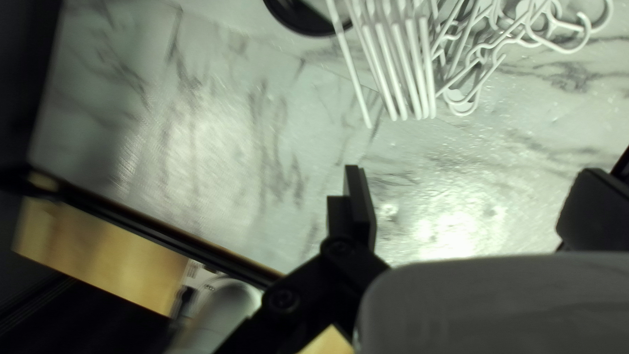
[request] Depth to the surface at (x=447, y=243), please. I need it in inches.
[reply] 20.7 inches
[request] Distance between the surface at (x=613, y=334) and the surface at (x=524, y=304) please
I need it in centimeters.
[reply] 1.5 centimeters
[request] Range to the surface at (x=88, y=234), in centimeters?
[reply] 58.6 centimeters
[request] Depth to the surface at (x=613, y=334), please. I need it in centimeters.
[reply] 6.7 centimeters
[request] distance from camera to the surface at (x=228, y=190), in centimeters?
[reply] 53.7 centimeters
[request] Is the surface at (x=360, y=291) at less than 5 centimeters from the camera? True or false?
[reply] False
